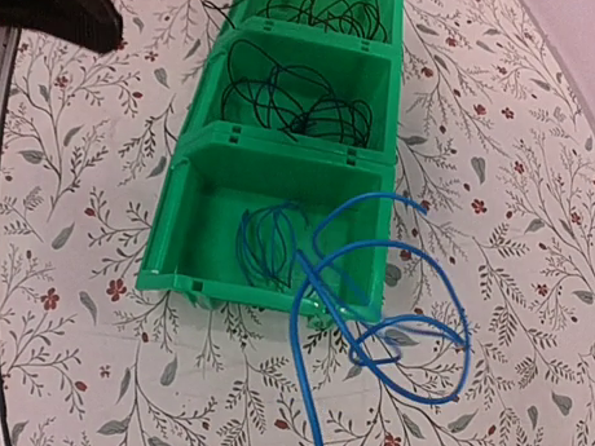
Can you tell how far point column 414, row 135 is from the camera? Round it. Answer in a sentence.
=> I'd say 44 cm.
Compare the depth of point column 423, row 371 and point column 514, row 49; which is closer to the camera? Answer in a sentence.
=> Point column 423, row 371 is closer.
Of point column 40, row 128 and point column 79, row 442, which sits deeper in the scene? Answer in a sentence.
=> I think point column 40, row 128.
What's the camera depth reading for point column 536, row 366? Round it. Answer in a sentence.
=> I'd estimate 36 cm.
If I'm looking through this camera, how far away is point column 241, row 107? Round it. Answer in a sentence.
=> Point column 241, row 107 sits about 42 cm away.
